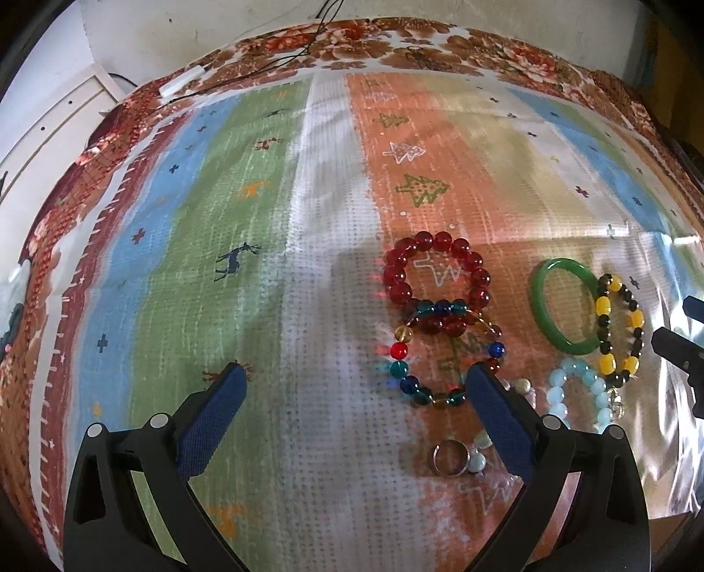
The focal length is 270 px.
### Tell me how far into the scene the point at <315, 383> sits, measured from the camera. Round it.
13 centimeters.

### Determine whether the point at <522, 167> or the point at <328, 328> is closer to the camera.
The point at <328, 328>.

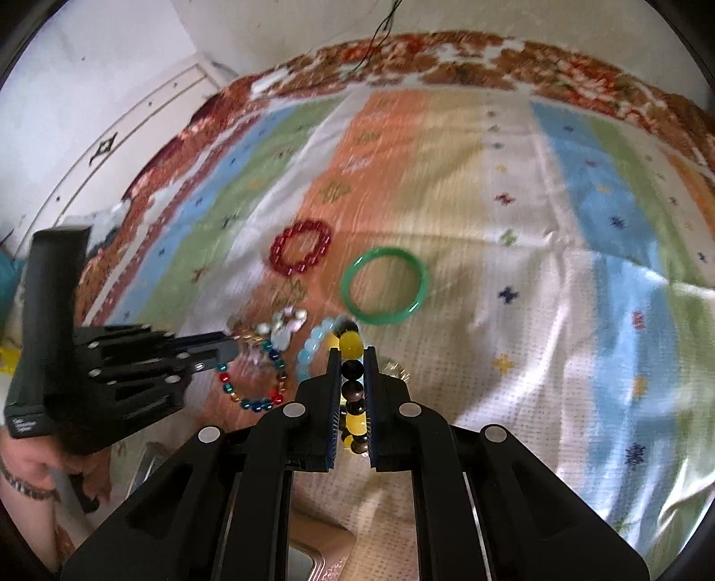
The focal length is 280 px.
### Tell me how far into the scene the point at <504, 94> sits, measured from the camera. Round it.
38 centimeters.

### Determine whether the point at <357, 498> or the point at <277, 105> is closer to the camera.
The point at <357, 498>.

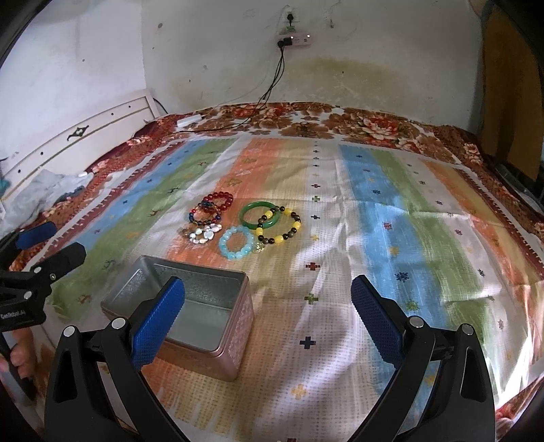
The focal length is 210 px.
### Tell me how far into the scene the point at <176, 62> sits, measured from the camera. Round it.
91 centimeters.

### Determine whether the point at <243, 85> or the point at <320, 187> is closer to the camera.
The point at <320, 187>.

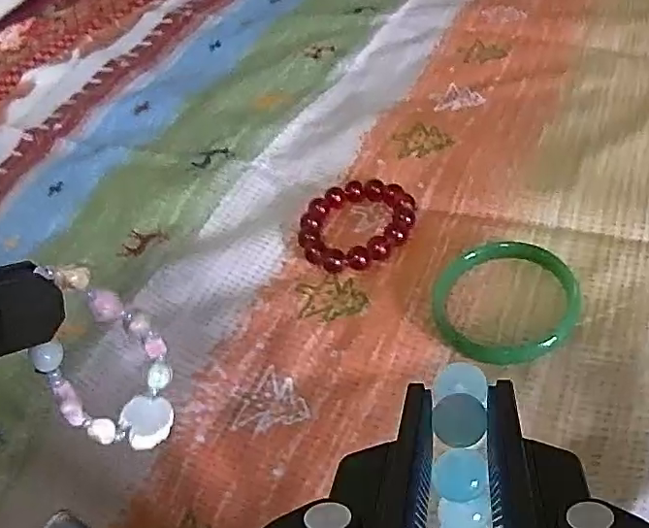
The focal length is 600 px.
### Tell me how far into the scene the point at <109, 366> sits, measured from the camera. Round it.
31 centimeters.

### Determine whether the point at <102, 339> or the point at <4, 280> is closer to the camera.
The point at <4, 280>.

